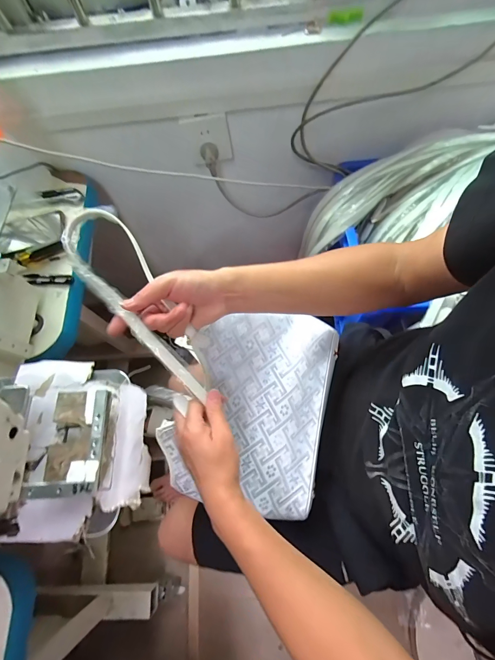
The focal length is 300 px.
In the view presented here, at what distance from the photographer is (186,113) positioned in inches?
21.33

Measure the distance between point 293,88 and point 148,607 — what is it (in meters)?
1.281

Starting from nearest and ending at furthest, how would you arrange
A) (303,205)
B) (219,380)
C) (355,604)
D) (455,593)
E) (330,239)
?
1. (455,593)
2. (355,604)
3. (219,380)
4. (330,239)
5. (303,205)

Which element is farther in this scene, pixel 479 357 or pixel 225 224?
pixel 225 224

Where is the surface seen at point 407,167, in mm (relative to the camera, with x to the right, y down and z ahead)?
(304, -309, 579)

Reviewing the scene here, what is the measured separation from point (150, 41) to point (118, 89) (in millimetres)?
87

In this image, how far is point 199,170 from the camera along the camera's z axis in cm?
66.0

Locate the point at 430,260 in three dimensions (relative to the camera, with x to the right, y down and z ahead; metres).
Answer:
(0.196, -0.074, 0.326)

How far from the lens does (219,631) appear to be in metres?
0.966

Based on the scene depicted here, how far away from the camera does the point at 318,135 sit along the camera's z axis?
1.899ft

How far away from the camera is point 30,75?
49.0cm

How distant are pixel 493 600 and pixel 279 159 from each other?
2.240ft

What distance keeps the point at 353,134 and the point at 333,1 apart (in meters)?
0.188

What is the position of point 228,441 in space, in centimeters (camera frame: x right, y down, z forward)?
(-2.4, 14.2, 38.9)

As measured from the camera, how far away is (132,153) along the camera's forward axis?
62.5 centimetres

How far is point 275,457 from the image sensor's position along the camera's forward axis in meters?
0.477

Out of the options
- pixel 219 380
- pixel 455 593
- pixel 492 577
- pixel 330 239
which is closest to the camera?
pixel 492 577

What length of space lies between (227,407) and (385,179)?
521mm

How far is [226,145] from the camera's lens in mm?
594

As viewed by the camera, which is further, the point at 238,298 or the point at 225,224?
the point at 225,224

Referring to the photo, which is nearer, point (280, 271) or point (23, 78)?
point (280, 271)

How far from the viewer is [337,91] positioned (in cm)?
52.2

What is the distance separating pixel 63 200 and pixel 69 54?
233mm
